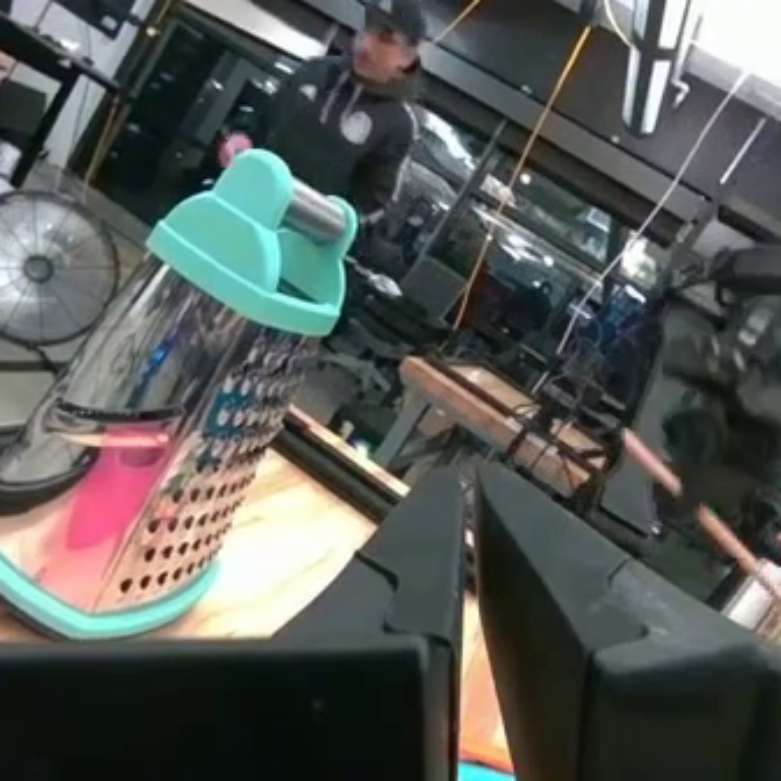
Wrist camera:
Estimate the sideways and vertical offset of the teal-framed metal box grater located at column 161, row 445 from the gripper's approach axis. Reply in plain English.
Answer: The alignment correction needed for the teal-framed metal box grater located at column 161, row 445 in the gripper's frame is 12.9 centimeters to the left and 10.1 centimeters down.
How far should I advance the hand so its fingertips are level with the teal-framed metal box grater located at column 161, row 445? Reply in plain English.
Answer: Measured along the approach axis, the fingertips are short of the teal-framed metal box grater located at column 161, row 445 by 23.0 centimeters.
